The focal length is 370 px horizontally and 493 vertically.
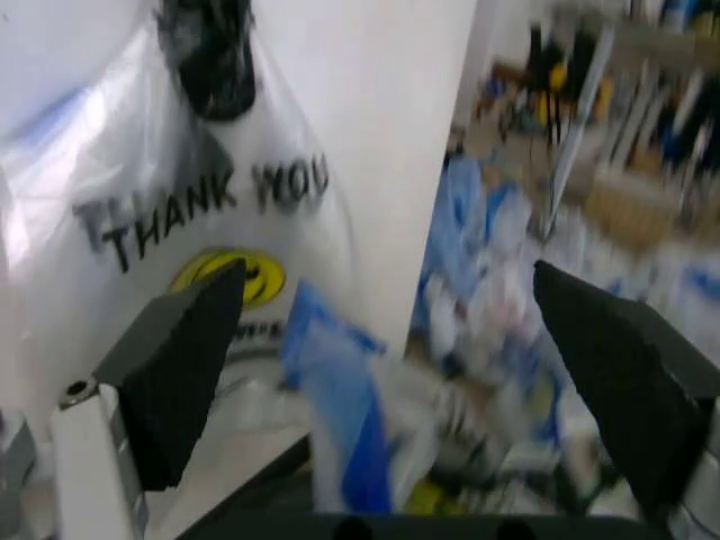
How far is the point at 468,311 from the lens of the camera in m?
0.967

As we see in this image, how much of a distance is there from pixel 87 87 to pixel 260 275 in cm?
20.3

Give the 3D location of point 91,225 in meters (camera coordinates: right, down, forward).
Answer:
(-0.205, -0.028, 0.279)

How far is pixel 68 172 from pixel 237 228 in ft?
0.504

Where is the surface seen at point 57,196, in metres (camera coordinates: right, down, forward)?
(-0.217, -0.042, 0.262)

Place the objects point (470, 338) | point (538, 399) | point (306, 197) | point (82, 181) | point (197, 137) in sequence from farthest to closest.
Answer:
point (470, 338), point (538, 399), point (306, 197), point (197, 137), point (82, 181)

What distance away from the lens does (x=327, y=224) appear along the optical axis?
433mm

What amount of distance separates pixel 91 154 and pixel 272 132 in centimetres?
15.7

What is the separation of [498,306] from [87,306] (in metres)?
0.886

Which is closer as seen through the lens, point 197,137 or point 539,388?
point 197,137

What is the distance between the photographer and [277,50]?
1.269 ft

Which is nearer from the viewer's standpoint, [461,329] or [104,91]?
[104,91]

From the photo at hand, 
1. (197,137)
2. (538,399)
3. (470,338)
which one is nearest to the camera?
(197,137)

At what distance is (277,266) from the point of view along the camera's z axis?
16.62 inches

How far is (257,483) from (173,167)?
466 mm

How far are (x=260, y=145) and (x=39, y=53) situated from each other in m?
0.172

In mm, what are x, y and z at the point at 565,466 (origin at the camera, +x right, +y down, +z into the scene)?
(410, 285, 716)

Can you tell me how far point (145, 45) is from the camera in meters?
0.293

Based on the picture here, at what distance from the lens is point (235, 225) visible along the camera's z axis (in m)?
0.390

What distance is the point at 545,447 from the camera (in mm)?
752

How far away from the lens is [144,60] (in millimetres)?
289

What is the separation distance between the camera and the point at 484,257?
42.20 inches

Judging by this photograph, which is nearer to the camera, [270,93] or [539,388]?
[270,93]
